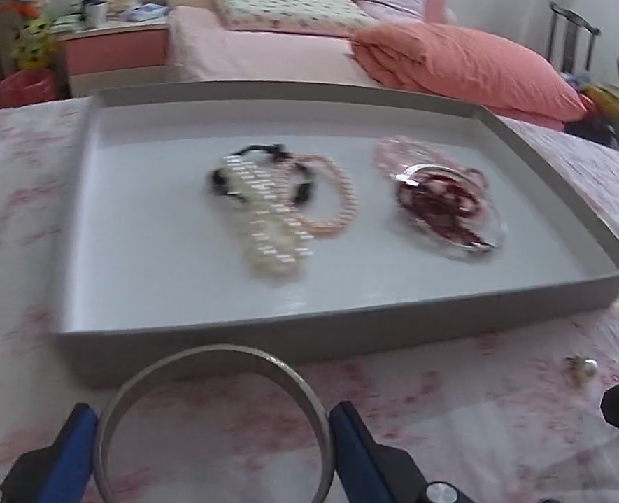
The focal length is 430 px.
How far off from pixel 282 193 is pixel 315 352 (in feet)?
0.347

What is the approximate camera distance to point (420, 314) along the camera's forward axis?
0.158 metres

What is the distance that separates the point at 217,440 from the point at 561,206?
0.943 ft

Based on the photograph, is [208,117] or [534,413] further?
[208,117]

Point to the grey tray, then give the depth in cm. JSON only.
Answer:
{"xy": [357, 328], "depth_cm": 15.2}

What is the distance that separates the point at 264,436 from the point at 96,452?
6.3 cm

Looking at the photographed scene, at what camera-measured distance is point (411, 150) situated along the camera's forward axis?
0.301 m

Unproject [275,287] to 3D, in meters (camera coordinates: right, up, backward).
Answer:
(-0.015, -0.016, -0.190)

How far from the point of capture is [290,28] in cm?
156.3

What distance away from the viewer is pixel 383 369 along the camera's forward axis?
0.559 feet

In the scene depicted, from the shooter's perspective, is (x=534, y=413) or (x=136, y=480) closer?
(x=136, y=480)

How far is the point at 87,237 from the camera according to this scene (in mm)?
187

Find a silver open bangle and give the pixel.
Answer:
(209, 362)

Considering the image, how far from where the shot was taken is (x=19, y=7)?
4.363 feet

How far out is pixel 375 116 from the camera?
32.6cm

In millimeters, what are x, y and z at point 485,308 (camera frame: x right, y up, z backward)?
(77, -22, -173)

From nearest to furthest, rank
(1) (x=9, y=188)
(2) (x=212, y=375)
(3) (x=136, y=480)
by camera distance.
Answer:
(3) (x=136, y=480), (2) (x=212, y=375), (1) (x=9, y=188)

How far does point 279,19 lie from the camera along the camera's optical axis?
153.8cm

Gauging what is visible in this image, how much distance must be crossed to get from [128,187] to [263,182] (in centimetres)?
7.6
